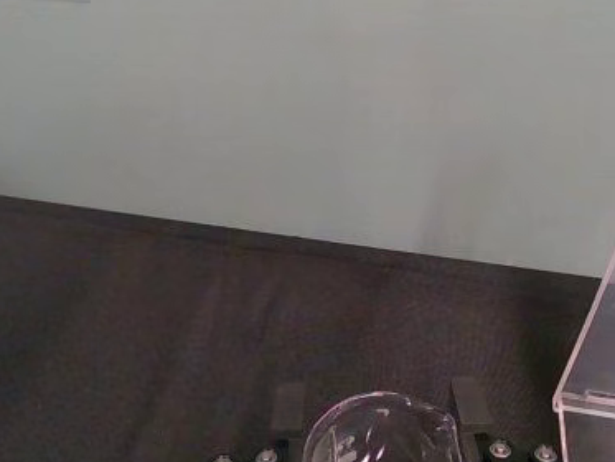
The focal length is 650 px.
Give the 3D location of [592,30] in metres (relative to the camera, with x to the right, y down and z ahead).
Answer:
(0.216, -0.151, 0.467)

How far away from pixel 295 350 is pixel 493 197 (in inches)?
15.73

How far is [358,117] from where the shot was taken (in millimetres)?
572

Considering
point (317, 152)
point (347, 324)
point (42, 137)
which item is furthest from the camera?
point (42, 137)

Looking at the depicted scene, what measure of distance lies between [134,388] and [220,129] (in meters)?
0.398

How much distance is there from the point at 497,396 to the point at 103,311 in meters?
0.159

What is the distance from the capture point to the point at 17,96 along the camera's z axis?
0.633 meters

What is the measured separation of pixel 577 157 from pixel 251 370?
412mm

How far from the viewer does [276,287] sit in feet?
0.916

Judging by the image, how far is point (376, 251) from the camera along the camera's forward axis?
0.292m

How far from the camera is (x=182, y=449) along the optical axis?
0.759ft

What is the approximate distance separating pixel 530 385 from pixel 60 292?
19.2 cm

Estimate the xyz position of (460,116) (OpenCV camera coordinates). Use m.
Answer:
(0.132, -0.099, 0.548)

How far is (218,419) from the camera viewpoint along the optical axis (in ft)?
0.781

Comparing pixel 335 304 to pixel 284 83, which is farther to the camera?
pixel 284 83

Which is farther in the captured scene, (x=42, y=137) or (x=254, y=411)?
(x=42, y=137)

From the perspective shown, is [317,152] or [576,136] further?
[317,152]

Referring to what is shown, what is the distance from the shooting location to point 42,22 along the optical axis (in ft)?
1.868

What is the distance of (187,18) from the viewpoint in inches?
21.17

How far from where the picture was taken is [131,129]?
63.5 centimetres

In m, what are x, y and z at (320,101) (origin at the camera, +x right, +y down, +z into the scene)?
(0.012, -0.115, 0.569)

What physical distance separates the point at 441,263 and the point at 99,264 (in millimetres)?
149

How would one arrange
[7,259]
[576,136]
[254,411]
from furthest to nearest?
1. [576,136]
2. [7,259]
3. [254,411]
